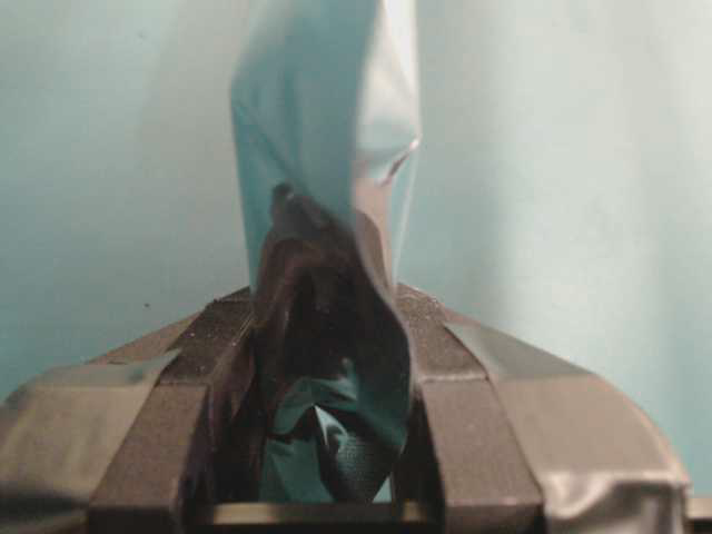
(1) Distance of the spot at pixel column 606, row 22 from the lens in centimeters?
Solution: about 22.8 centimetres
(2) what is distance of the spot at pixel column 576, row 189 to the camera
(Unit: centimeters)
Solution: about 19.2 centimetres
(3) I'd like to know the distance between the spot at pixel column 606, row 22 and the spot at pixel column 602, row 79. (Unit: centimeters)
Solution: about 2.7 centimetres
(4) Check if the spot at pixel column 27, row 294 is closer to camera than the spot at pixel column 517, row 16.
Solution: yep
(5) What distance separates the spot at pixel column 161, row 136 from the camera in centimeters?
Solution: about 18.3 centimetres
